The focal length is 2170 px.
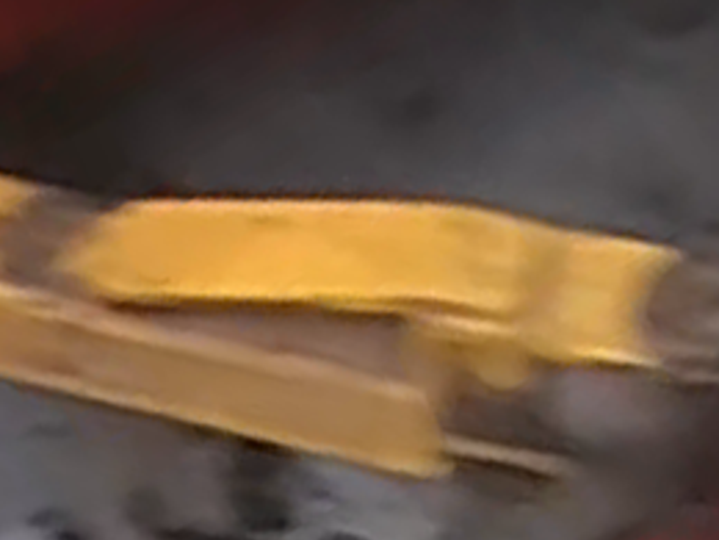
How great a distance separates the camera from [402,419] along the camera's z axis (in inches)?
53.67

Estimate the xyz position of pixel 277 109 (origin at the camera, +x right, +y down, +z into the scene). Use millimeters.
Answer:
(-63, -124, 1677)

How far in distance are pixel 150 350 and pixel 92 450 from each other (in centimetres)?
21.2

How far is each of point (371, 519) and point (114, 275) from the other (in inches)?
11.65

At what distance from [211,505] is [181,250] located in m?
0.247

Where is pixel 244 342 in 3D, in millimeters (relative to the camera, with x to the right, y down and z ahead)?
(-72, 45, 1350)

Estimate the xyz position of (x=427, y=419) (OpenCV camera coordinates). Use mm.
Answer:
(42, 94, 1365)

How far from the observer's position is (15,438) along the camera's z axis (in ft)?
5.112

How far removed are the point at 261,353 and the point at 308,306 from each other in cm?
4.1

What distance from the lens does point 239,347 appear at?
4.425ft

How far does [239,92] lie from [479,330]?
419 millimetres

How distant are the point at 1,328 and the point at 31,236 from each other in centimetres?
6.6

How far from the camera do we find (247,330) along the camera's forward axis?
135.3cm

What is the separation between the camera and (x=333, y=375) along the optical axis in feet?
4.370

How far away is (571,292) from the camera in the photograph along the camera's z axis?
1.283 meters

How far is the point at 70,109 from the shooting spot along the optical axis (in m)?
1.577

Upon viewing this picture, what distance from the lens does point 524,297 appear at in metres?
1.290

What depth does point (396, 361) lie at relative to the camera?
1.320m
